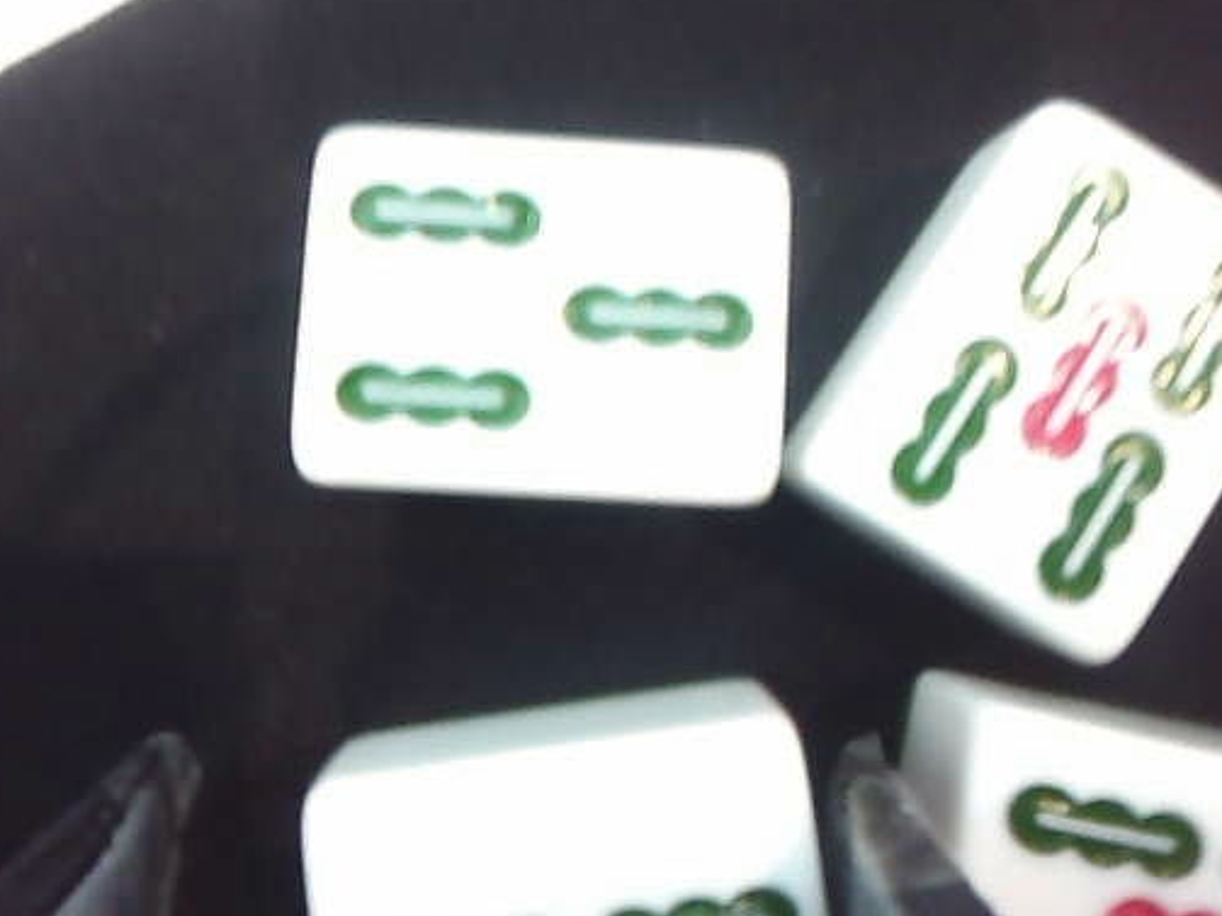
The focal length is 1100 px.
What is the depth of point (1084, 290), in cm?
10.2
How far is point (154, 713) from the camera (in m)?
0.116
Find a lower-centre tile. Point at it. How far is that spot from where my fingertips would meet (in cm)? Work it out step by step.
Where the fingertips would meet: pixel (498, 797), depth: about 9.5 cm
Lower-centre tile: pixel (562, 815), depth: about 9.6 cm
Ahead = object depth - fingertip depth = 9.6 - 9.5 = 0.1 cm
Right of the fingertips: about 0.5 cm
Down from the fingertips: about 0.2 cm
Straight-line distance = sqrt(ahead^2 + right^2 + down^2) = sqrt(0.1^2 + 0.5^2 + 0.2^2) = 0.5 cm
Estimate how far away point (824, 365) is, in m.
0.123
